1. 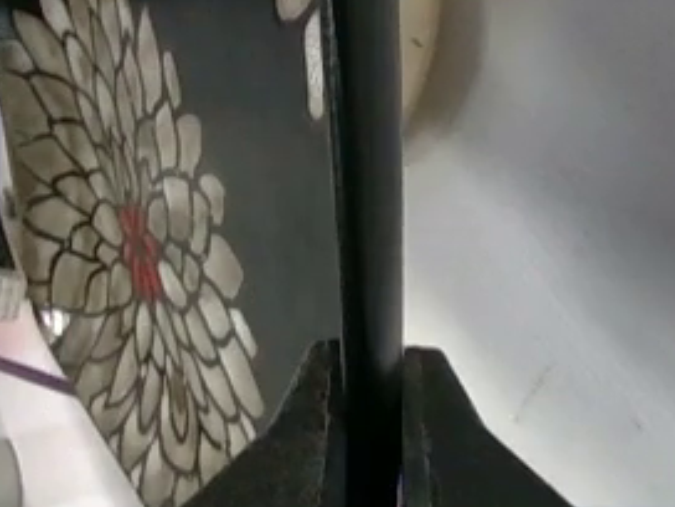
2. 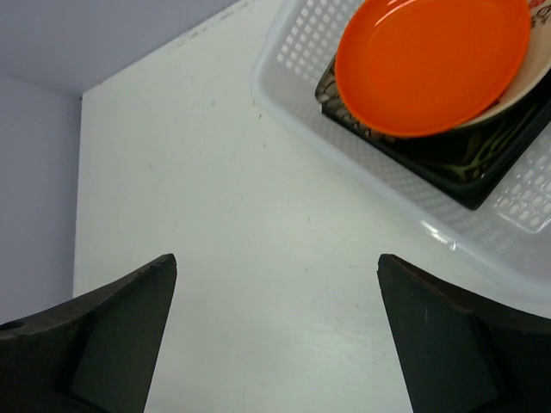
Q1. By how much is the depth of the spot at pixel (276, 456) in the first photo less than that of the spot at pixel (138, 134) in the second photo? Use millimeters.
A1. 580

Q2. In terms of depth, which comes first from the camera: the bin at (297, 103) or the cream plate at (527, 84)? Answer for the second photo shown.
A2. cream plate

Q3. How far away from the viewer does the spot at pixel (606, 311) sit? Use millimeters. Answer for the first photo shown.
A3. 293

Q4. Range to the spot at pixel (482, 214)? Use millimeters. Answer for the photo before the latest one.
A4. 337

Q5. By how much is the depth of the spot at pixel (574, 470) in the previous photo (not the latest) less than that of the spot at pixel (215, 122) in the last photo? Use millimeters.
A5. 235

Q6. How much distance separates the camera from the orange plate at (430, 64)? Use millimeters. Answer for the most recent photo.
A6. 284

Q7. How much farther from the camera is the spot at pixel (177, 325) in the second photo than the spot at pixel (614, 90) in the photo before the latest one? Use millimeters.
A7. 274

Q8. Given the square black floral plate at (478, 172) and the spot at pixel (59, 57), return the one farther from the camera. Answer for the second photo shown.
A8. spot at pixel (59, 57)

